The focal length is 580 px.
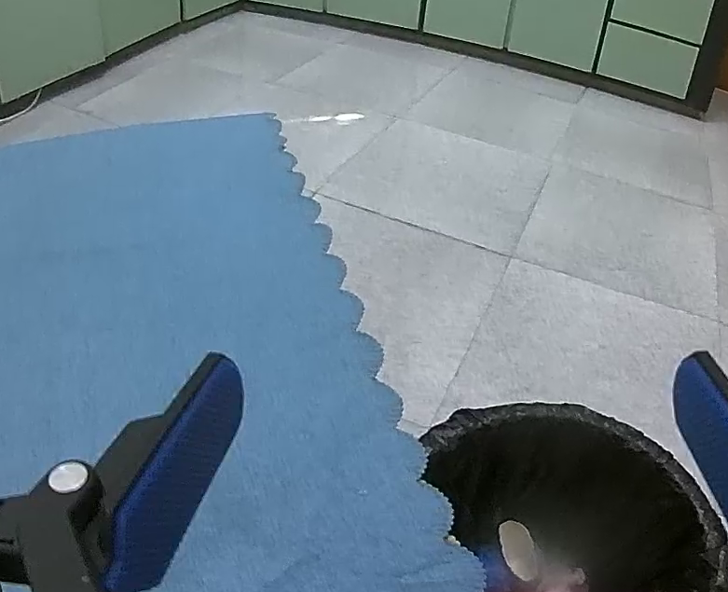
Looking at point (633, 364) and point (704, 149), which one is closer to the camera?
point (633, 364)

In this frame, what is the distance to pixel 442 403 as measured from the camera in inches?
35.84

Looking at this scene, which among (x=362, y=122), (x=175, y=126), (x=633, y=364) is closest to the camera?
(x=175, y=126)

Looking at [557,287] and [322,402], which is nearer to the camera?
[322,402]

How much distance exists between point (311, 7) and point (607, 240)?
1.72 meters

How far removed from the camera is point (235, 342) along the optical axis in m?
0.34

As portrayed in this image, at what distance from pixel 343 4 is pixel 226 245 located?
2.14 meters

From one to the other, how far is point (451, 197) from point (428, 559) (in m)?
1.17

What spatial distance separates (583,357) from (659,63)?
53.93 inches

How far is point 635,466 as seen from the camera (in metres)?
0.52

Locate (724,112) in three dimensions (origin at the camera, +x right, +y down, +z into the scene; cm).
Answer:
(143.8, -71.0, 188.1)

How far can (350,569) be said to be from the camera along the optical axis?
0.24 m

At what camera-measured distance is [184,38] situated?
2112 millimetres

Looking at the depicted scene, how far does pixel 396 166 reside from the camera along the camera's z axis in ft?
4.70

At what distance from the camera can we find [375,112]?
166.1 centimetres

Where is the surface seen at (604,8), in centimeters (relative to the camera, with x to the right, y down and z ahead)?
(83.2, -100.6, 170.6)

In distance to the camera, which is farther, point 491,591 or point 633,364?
point 633,364

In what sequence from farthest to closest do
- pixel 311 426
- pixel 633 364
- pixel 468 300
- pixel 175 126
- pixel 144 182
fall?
pixel 468 300 → pixel 633 364 → pixel 175 126 → pixel 144 182 → pixel 311 426

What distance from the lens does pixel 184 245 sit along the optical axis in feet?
1.30

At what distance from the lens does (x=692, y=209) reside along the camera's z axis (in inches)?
52.83

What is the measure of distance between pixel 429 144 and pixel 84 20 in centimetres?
129.1

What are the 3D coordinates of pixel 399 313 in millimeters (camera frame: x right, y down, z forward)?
(65, 33, 1055)

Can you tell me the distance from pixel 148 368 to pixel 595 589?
0.54m
